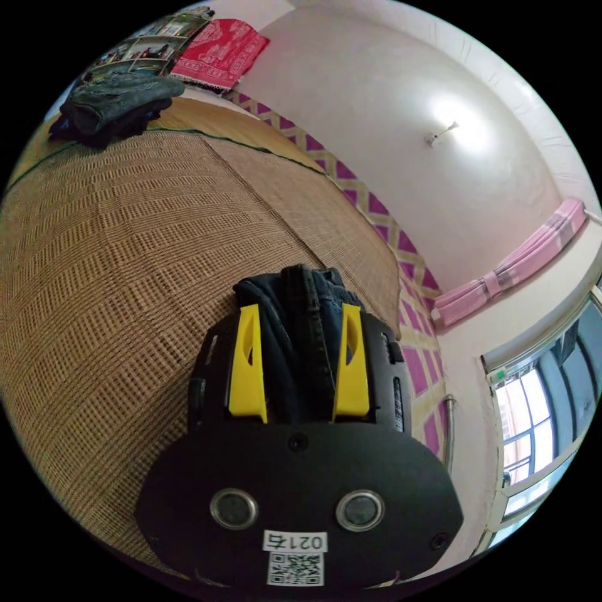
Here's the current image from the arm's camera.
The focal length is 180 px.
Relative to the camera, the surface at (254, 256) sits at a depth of 35.8 cm.
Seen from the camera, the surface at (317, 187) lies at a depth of 94.3 cm.
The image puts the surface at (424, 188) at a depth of 117.2 cm.
